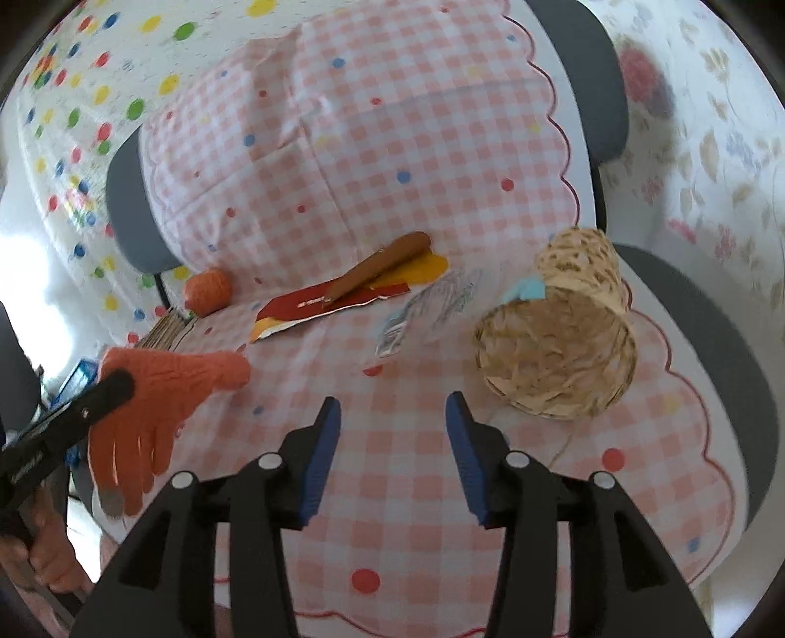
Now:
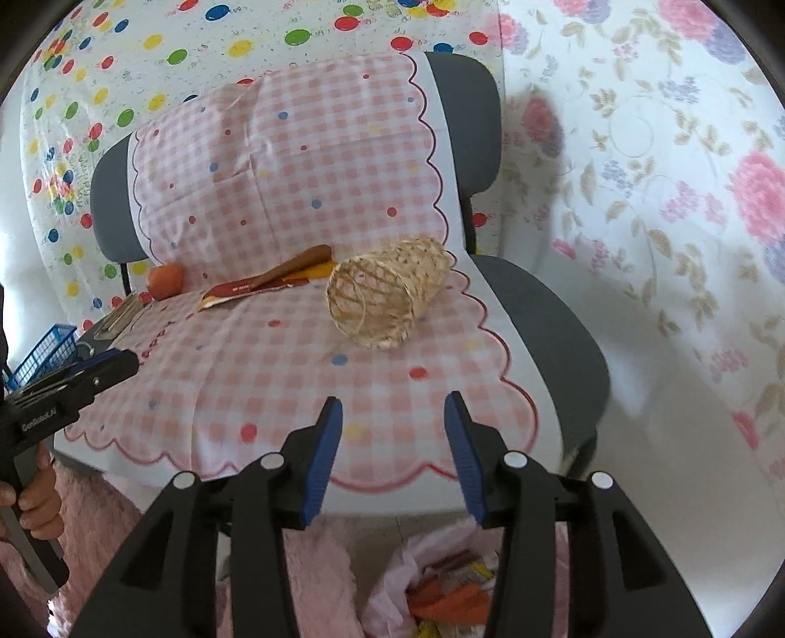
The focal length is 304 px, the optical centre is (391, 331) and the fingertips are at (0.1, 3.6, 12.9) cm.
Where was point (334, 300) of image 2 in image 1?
[483, 343]
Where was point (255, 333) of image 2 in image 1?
[345, 389]
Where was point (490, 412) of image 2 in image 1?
[696, 515]
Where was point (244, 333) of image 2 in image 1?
[326, 388]
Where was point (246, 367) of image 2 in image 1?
[340, 456]
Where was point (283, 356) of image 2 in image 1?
[400, 436]
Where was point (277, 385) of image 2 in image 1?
[400, 493]
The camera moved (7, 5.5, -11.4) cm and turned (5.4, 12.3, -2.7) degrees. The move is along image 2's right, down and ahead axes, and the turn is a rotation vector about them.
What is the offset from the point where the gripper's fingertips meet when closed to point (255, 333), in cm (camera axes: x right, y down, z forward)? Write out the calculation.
In image 1: (345, 389)
Lens distortion: small
With the camera's turn undone = (345, 389) rotated by (-5.4, -12.3, 2.7) degrees = (269, 420)
Disparity in y = 420 - 333 = 87 px
Pixels from centre = 420 - 331 = 89 px
Depth = (focal length * move down - pixels from centre * move ahead) / disparity = (304 * 5.5 - 89 * (-11.4)) / 87 = (1672 - (-1014.6)) / 87 = 2686.6 / 87 = 30.9 cm
Right of the camera ≈ -14.9 cm
Down from the camera ≈ 0.2 cm
From the fingertips = (right, down, depth) - fingertips = (-14.9, 0.2, 30.9) - (0.1, 3.6, 12.9) = (-15.0, -3.4, 18.0) cm
Between the fingers? no
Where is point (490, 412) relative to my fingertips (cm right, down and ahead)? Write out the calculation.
In image 1: (696, 515)
Lens distortion: too large to triangulate
Estimated depth ≈ 21.3 cm
Right of the camera ≈ 7.4 cm
Down from the camera ≈ 6.1 cm
From the fingertips = (right, down, depth) - fingertips = (7.4, 6.1, 21.3) - (0.1, 3.6, 12.9) = (7.3, 2.5, 8.4) cm
Between the fingers? no
